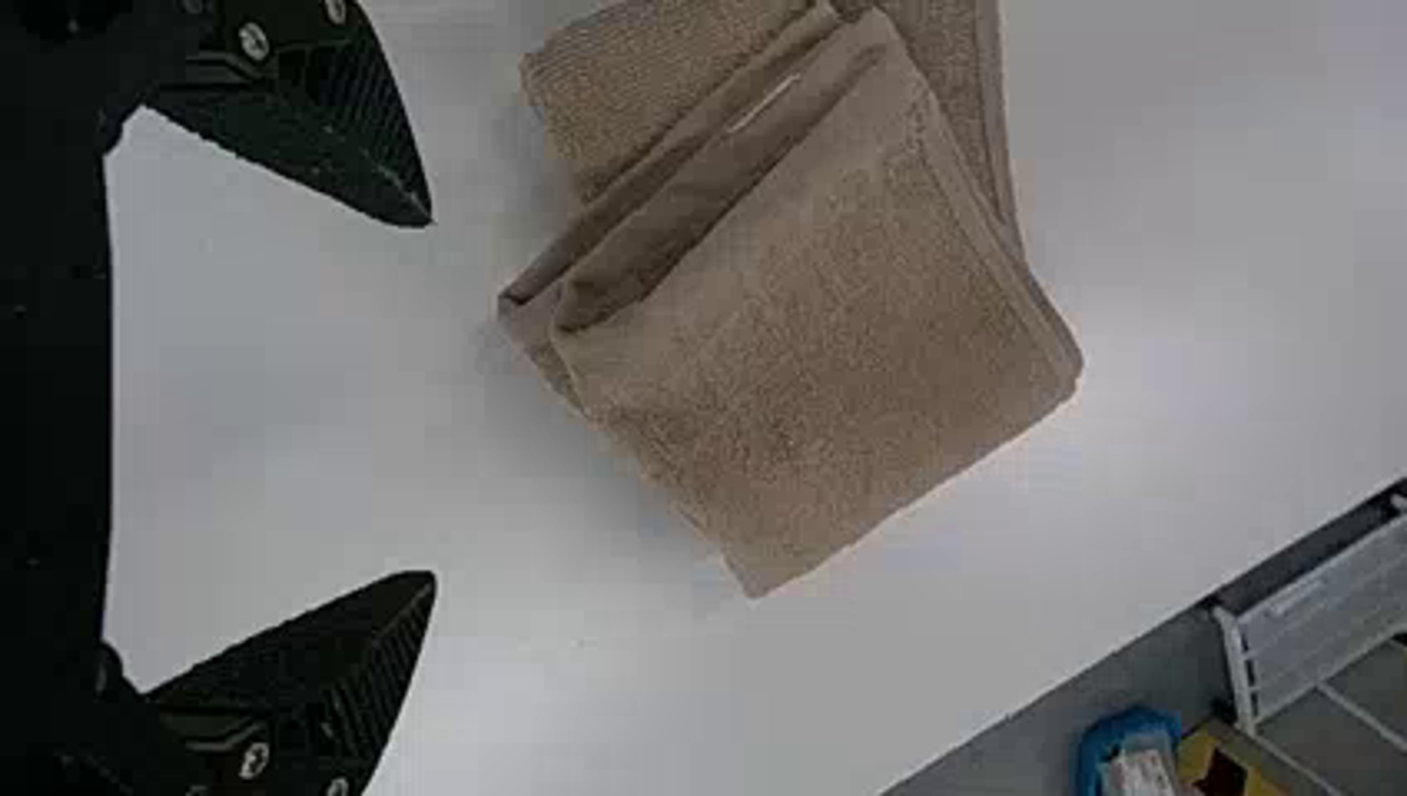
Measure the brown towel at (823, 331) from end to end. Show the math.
Physical span ≈ 17.4 cm
Edge pixels: (664, 132), (942, 479)
Span in pixels = sqrt((942 - 664)^2 + (479 - 132)^2) = 445 px
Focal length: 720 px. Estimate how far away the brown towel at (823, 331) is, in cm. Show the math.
Distance from the camera = focal length * physical span / span in pixels = 720 * 17.4 / 445 = 28.2 cm
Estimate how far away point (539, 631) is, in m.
0.320
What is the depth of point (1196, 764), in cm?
183.1
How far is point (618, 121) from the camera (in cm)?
24.9
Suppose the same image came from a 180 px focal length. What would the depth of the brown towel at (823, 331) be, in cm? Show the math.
Distance from the camera = focal length * physical span / span in pixels = 180 * 17.4 / 445 = 7.0 cm
